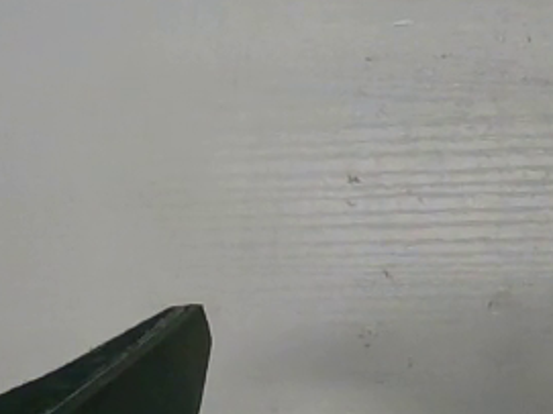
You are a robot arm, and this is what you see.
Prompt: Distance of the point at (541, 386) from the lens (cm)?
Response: In camera coordinates, the point at (541, 386) has a depth of 21.7cm.

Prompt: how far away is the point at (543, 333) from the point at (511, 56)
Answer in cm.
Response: The point at (511, 56) and the point at (543, 333) are 8.1cm apart.

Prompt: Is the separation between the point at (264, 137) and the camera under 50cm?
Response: Yes.

